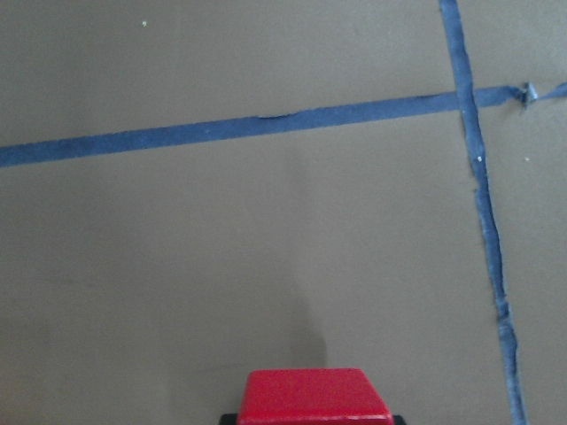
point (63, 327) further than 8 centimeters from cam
yes

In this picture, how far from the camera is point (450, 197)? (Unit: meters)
The depth is 0.212 meters.

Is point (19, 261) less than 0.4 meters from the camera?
yes

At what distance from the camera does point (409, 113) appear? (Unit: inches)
The depth is 8.5 inches.

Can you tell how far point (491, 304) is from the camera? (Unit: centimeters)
Around 20.8 centimeters.

